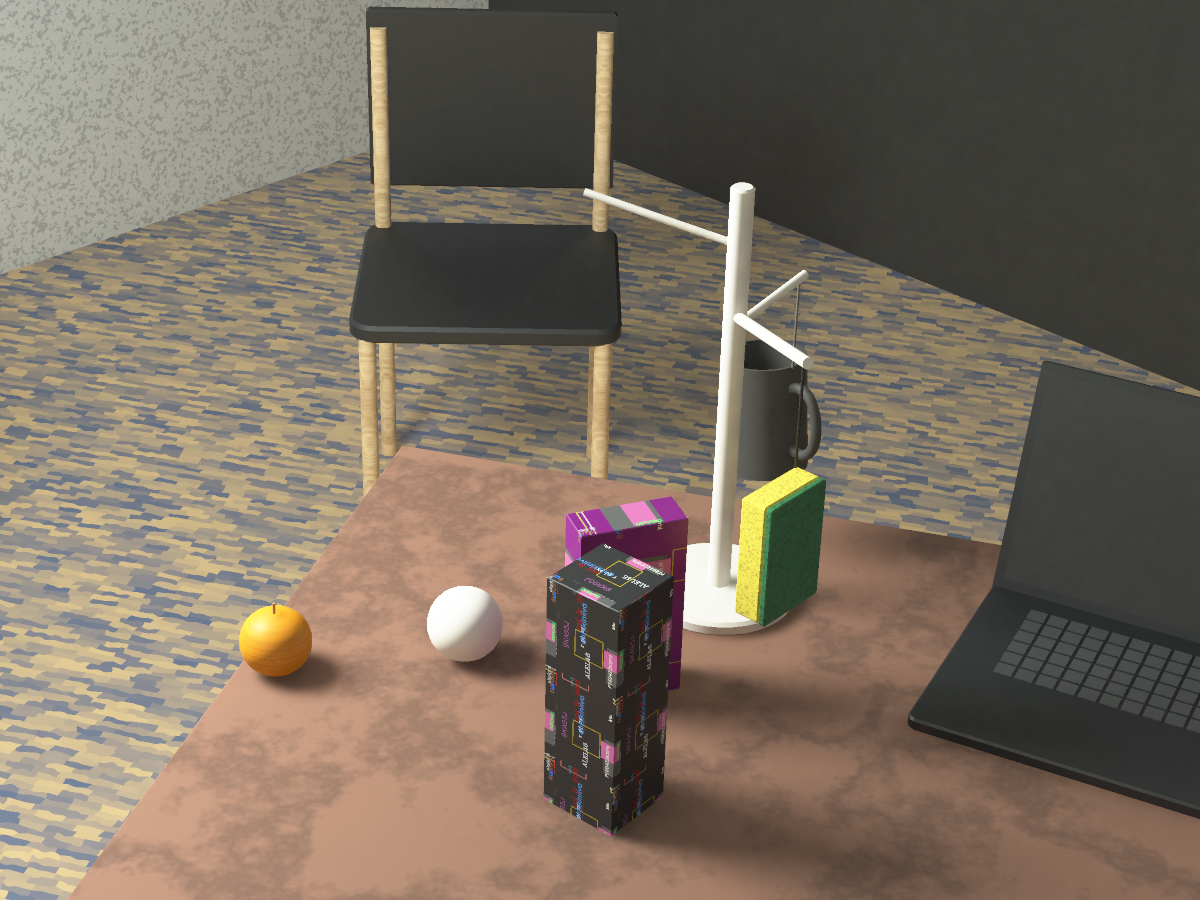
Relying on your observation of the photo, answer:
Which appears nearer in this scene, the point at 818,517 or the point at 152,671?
the point at 818,517

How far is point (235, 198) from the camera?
5.091 metres

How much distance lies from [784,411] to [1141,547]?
0.345 metres

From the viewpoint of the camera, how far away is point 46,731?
3.340m

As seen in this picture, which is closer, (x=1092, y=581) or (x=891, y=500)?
(x=1092, y=581)

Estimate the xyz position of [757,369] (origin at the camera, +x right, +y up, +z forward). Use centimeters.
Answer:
(14.9, 7.6, 208.7)

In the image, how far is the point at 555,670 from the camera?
5.634 feet

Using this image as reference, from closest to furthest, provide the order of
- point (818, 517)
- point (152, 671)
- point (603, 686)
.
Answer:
point (603, 686) < point (818, 517) < point (152, 671)

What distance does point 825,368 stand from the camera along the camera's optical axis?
443.1cm

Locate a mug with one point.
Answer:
[774, 414]

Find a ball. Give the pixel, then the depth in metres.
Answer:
(464, 623), 1.912 metres

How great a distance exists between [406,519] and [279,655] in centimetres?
29.7

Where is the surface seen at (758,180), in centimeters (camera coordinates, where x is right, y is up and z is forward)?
(36.2, 61.5, 503.5)

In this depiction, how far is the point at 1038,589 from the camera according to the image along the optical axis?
204.1cm

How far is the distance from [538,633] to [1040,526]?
473mm

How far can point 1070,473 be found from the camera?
2.015m

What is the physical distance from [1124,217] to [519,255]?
52.20 inches

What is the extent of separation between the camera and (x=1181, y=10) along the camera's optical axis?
4122 mm

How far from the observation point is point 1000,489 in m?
4.034
